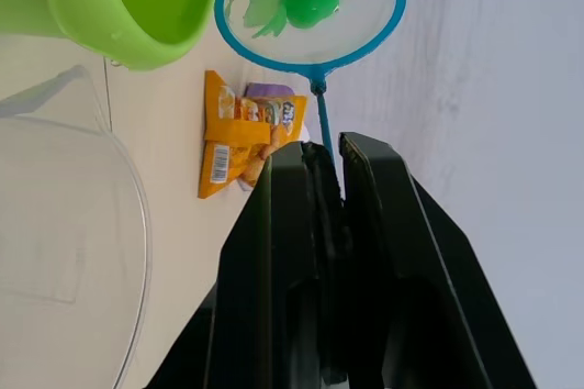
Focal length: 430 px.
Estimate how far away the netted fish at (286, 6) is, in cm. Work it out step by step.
Actual size ≈ 3.7 cm
Endpoints: (248, 6), (338, 6)
Apparent size = 338 − 248 = 90 px
Distance = focal length × actual size / apparent size = 430 × 3.7 / 90 = 17.7 cm
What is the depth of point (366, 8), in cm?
17.4
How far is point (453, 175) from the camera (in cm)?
71.7
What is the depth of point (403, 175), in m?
0.072
